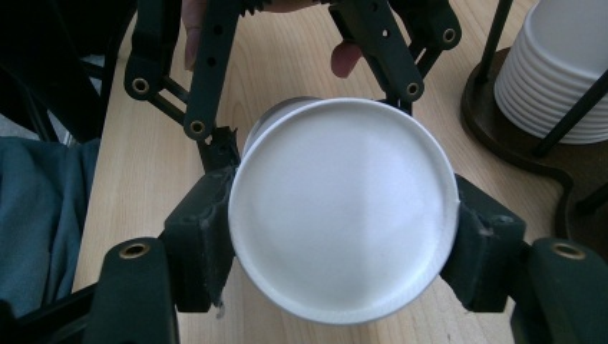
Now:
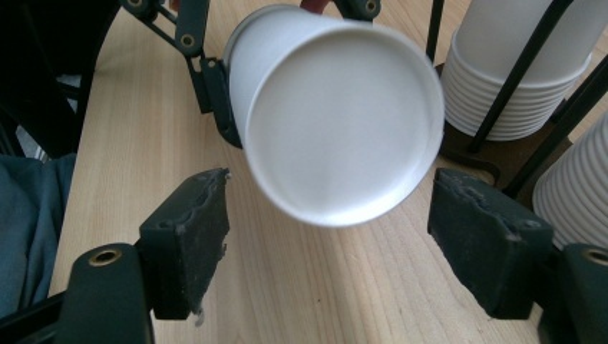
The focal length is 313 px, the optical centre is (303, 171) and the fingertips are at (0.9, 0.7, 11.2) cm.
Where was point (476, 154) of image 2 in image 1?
[543, 158]
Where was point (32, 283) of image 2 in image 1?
[55, 278]
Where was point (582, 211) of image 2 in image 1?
out of view
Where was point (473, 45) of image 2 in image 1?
[552, 28]
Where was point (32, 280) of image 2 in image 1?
[55, 275]
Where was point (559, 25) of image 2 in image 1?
out of view
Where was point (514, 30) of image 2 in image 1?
out of view
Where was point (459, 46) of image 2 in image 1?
[534, 27]
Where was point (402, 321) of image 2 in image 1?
out of view
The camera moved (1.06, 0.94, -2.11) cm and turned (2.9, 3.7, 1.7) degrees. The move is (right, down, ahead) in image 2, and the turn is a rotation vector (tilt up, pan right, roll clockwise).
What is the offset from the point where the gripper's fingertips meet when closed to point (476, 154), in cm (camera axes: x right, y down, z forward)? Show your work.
Match in image 1: (543, 158)
Lens distortion: small
With the camera's turn undone = (543, 158) rotated by (-2.9, -3.7, -1.7) degrees = (512, 168)
Parallax in x = 512 − 476 = 36 px
Pixels from centre = 512 − 303 = 209 px
Depth = (focal length × move right − pixels from centre × move ahead) / parallax = (313 × 1.06 − 209 × (-2.11)) / 36 = (331.78 − (-440.99)) / 36 = 772.77 / 36 = 21.5 cm
Right of the camera = (x − centre x) × depth / focal length = (476 − 303) × 21.5 / 313 = 11.9 cm
Down from the camera = (y − centre y) × depth / focal length = (154 − 171) × 21.5 / 313 = -1.2 cm
Offset = (right, down, depth) − fingertips = (11.9, -1.2, 21.5) − (0.9, 0.7, 11.2) = (11.0, -1.9, 10.3) cm
Would the fingertips close on that exact spot? no
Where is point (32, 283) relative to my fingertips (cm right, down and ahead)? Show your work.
Match in image 1: (55, 278)
Lens distortion: small
With the camera's turn undone = (55, 278) rotated by (-2.9, -3.7, -1.7) degrees = (19, 311)
Parallax in y = 311 − 283 = 28 px
Pixels from centre = 311 − 171 = 140 px
Depth = (focal length × move down − pixels from centre × move ahead) / parallax = (313 × 0.94 − 140 × (-2.11)) / 28 = (294.22 − (-295.4)) / 28 = 589.62 / 28 = 21.1 cm
Right of the camera ≈ -18.5 cm
Down from the camera ≈ 7.6 cm
Offset = (right, down, depth) − fingertips = (-18.5, 7.6, 21.1) − (0.9, 0.7, 11.2) = (-19.4, 6.9, 9.9) cm
Would the fingertips close on that exact spot? no
